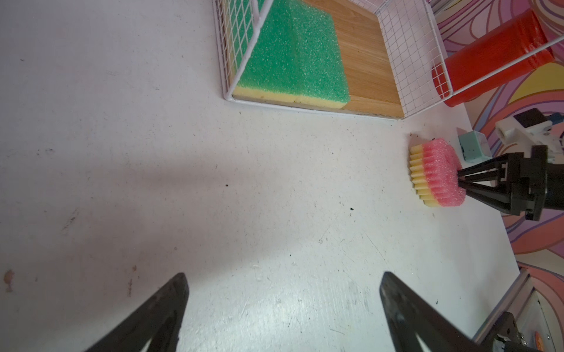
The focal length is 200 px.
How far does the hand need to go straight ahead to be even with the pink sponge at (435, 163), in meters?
0.214
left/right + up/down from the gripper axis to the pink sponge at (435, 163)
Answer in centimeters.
right: 23.5; down: 3.6
